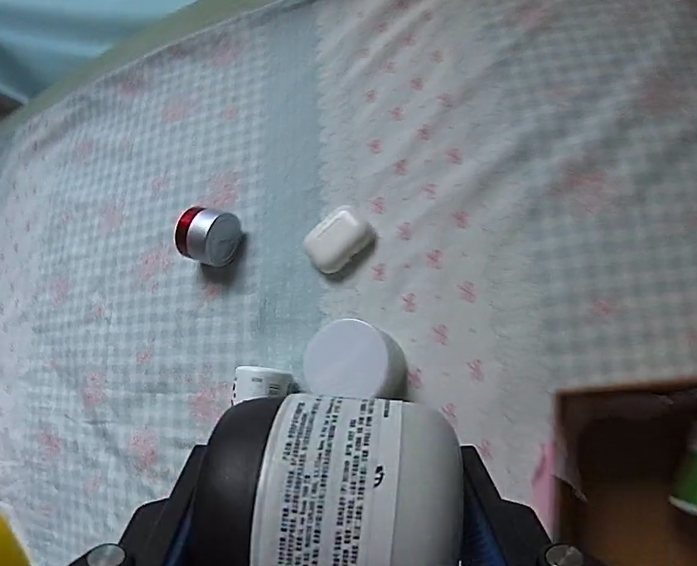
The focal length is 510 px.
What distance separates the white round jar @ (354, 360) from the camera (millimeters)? Approximately 366 millimeters
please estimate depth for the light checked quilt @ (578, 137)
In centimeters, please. Approximately 38.4 centimeters
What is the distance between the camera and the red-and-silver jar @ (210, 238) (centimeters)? Approximately 44.9 centimeters
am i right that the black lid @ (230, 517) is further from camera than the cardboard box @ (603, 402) No
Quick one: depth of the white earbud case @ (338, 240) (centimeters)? Approximately 42.5 centimeters
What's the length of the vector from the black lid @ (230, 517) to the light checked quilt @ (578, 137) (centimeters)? Approximately 40.7 centimeters
